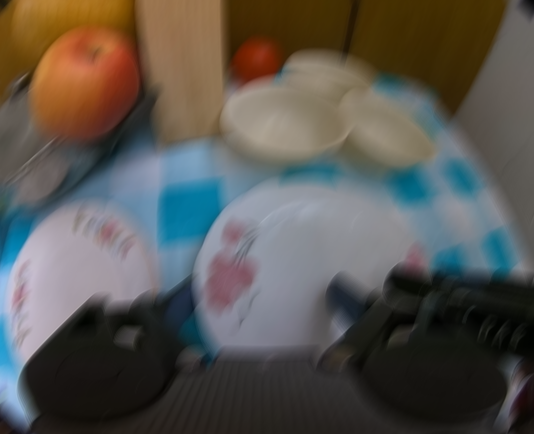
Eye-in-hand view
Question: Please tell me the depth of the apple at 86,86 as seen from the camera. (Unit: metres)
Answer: 0.10

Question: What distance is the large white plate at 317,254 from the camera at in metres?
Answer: 0.19

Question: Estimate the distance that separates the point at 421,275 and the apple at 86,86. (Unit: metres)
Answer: 0.22

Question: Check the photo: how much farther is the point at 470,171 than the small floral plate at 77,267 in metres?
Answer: 0.10

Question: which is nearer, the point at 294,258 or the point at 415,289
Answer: point at 415,289

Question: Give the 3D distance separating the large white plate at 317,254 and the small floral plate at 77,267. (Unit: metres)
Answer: 0.20

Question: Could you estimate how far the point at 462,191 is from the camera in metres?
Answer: 0.25

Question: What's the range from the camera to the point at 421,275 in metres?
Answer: 0.12

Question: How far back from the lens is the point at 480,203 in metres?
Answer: 0.24

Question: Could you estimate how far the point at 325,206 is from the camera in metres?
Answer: 0.20

